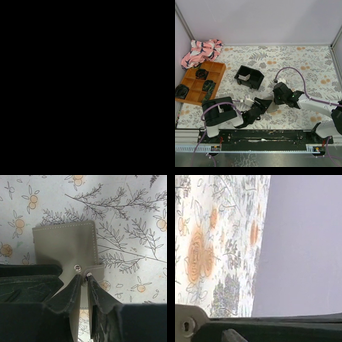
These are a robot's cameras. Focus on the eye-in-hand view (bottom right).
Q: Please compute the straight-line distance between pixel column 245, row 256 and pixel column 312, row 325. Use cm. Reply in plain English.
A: ~36.1 centimetres
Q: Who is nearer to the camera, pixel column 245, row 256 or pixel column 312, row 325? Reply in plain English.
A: Closer: pixel column 312, row 325
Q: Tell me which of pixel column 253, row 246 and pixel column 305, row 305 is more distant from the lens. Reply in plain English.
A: Pixel column 305, row 305 is further away.
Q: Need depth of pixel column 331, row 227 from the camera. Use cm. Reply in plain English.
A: Looks like 72.1 centimetres.
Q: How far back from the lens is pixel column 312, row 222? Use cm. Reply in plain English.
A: Depth: 72.7 centimetres.
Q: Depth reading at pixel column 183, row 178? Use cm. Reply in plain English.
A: I'd estimate 24.6 centimetres.
